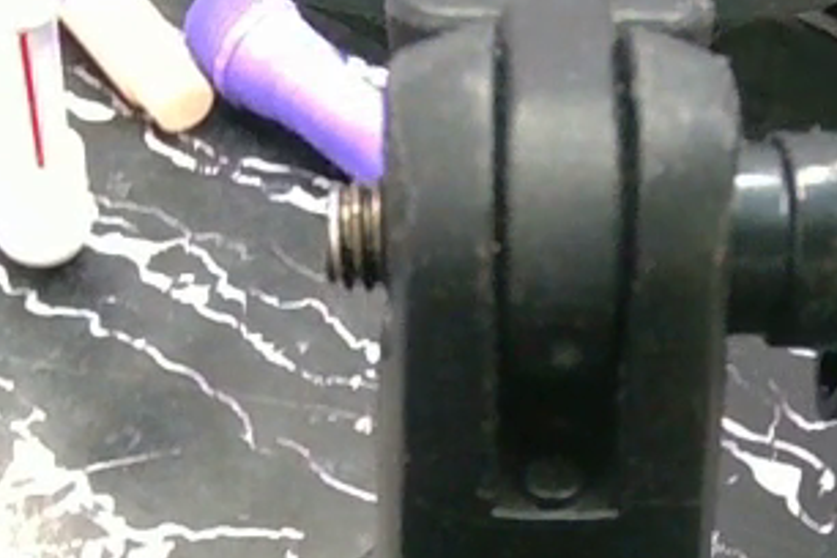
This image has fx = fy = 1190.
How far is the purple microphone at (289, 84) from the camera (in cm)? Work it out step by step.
Actual span ≈ 3.9 cm
Edges: (268, 119), (320, 35)
Span in pixels = √((320 - 268)² + (119 - 35)²) = 99 px
Distance = focal length · actual span / span in pixels = 1190 · 3.9 / 99 = 46.9 cm
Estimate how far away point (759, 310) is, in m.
0.063
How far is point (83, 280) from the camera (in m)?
0.426
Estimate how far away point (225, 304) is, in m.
0.433
